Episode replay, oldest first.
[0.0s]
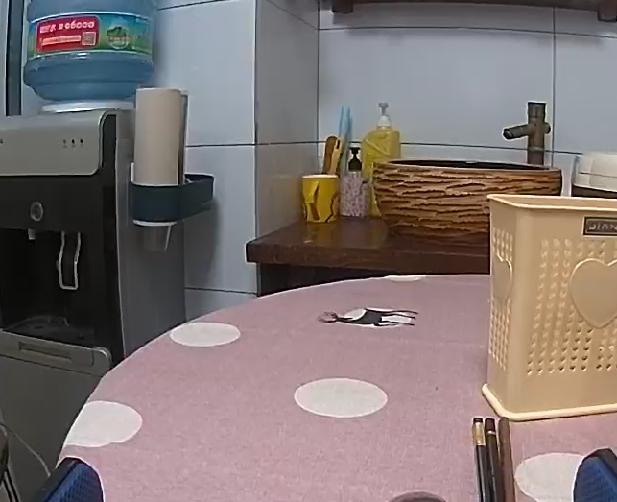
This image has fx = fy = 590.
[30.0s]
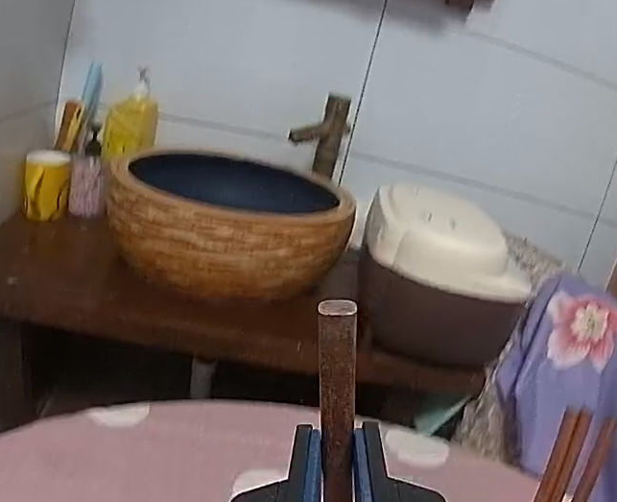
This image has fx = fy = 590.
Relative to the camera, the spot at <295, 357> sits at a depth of 760 mm.
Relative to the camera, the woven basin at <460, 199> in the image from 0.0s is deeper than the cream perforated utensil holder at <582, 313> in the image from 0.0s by 633 mm.
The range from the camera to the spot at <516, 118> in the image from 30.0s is 1143 mm.
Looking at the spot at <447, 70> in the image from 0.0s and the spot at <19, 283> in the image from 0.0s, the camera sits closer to the spot at <19, 283> in the image from 0.0s.
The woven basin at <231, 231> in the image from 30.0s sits 740 mm from the camera.
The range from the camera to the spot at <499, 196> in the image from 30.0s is 1202 mm.
